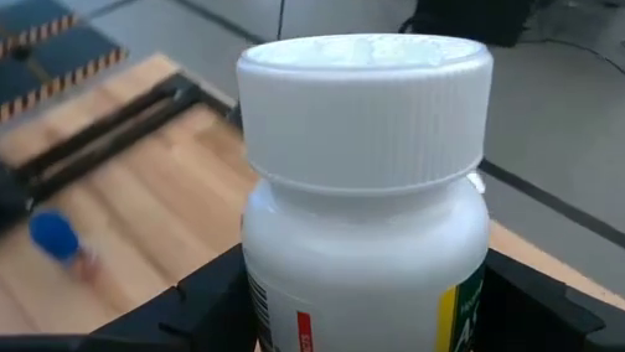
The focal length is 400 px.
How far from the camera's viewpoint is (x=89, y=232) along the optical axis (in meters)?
0.571

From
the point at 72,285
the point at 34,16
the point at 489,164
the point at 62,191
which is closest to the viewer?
the point at 72,285

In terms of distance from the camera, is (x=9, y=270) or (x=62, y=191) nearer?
(x=9, y=270)

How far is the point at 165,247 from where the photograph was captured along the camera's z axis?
0.556 meters

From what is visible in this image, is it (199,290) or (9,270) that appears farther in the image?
(9,270)

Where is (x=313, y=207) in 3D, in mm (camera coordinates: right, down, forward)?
(0, 6, 71)

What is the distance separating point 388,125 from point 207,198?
573 millimetres

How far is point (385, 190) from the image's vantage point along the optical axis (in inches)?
2.56

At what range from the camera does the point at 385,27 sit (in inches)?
98.35

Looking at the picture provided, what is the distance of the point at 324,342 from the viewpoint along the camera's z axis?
7.4 centimetres

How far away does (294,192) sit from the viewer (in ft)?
0.235

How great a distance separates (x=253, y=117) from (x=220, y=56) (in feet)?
7.965

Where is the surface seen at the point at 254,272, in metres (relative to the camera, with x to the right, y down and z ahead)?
(-0.011, 0.019, 0.079)

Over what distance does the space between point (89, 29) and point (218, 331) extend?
117.39 inches

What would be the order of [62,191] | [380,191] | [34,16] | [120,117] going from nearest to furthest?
[380,191] < [62,191] < [120,117] < [34,16]

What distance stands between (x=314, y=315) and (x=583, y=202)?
194.2cm

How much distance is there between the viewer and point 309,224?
7.1 cm

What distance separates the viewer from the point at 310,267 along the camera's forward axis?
0.070 meters

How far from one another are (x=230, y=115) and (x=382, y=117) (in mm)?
649

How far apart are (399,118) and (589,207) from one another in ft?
6.386

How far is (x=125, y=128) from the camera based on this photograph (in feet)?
2.258

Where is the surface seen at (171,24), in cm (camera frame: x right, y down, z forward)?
(-88.4, -95.8, 256.9)

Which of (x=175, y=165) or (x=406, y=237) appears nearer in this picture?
(x=406, y=237)
